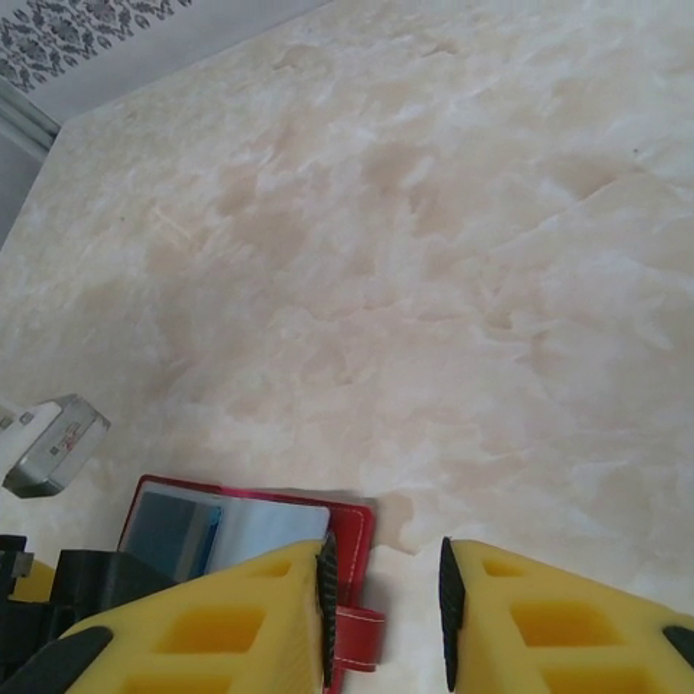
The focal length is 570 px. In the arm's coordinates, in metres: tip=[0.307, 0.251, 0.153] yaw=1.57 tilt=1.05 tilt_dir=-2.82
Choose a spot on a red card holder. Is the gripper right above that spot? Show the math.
Red card holder: pixel (360, 628)
Where the gripper would land: (583, 623)
Error right in the image ~ -0.085 m
Error up in the image ~ 0.001 m
Image right, in the arm's axes = (cos(yaw), sin(yaw)) = (cos(1.57), sin(1.57)) = (0.001, 1.000)
Image up, in the arm's axes = (-sin(yaw), cos(yaw)) = (-1.000, 0.001)
Move = error right * image right + error up * image up = -0.085 * (0.001, 1.000) + 0.001 * (-1.000, 0.001) = (-0.001, -0.085) m
Goal = tip + move = (0.307, 0.251) + (-0.001, -0.085) = (0.306, 0.166) m
Distance to move = sqrt((-0.001)**2 + (-0.085)**2) = 0.085 m
Lined up (within 0.02 m)? 0.085 >= 0.02, so no
